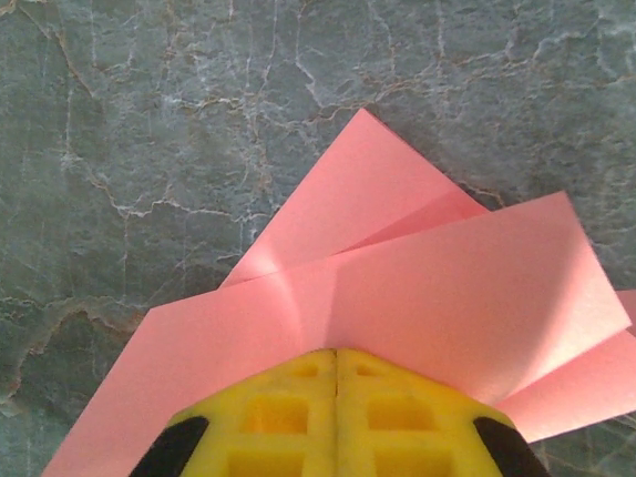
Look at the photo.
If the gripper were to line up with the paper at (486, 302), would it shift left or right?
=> Right
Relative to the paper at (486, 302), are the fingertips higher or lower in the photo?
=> Lower
